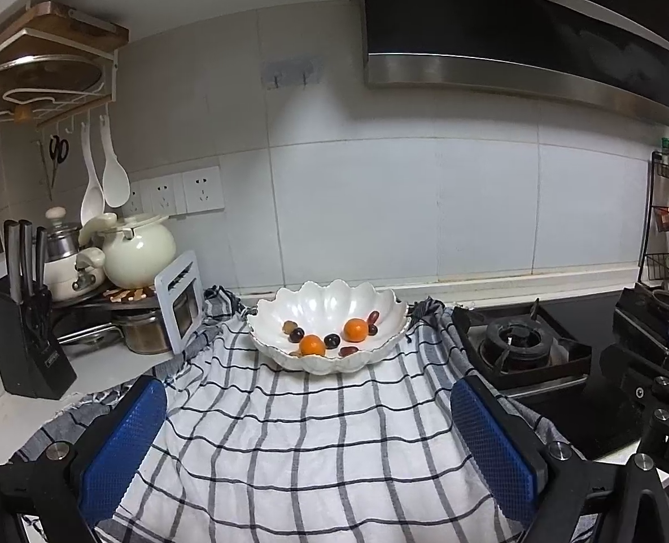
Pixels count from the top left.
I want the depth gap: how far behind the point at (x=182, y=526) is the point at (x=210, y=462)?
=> 94 mm
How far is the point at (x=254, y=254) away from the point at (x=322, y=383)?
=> 333 mm
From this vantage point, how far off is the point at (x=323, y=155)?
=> 654 mm
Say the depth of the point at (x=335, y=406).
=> 464 mm
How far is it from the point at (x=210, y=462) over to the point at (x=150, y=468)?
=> 83 mm
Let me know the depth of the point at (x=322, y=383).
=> 513 mm
